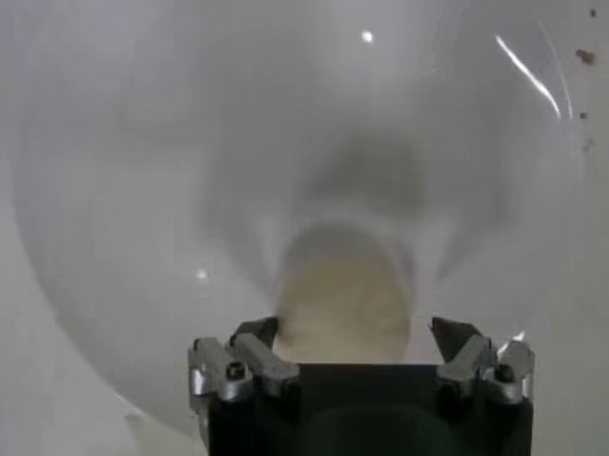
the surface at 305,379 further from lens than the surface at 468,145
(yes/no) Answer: No.
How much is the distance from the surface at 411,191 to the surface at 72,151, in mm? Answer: ~192 millimetres.
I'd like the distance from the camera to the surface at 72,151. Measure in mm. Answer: ~226 millimetres.
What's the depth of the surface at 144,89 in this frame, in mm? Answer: ~227 millimetres.
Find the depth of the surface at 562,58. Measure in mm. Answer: ~252 millimetres.
